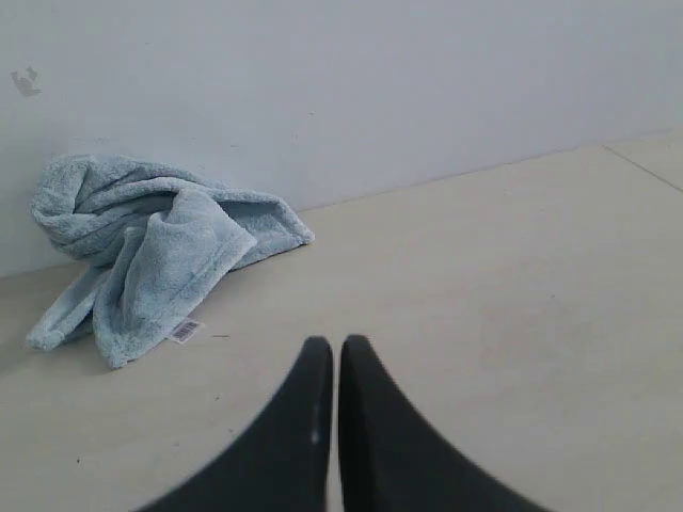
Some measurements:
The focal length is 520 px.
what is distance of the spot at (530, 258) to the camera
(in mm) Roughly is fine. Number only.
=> 488
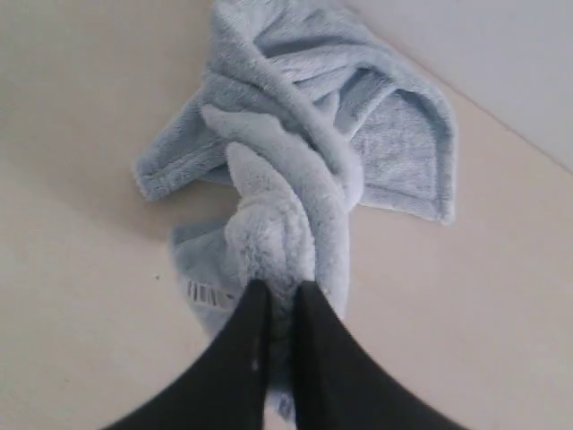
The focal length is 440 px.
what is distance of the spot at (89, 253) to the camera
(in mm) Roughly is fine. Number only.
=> 377
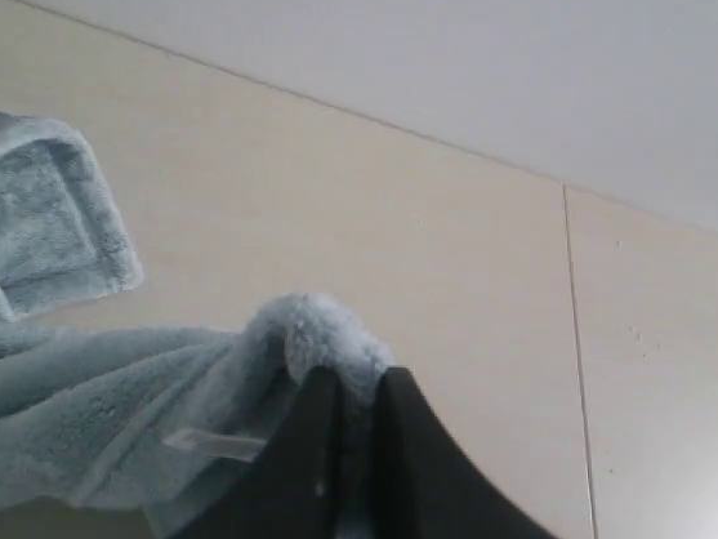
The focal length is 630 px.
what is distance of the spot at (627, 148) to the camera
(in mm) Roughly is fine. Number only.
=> 526
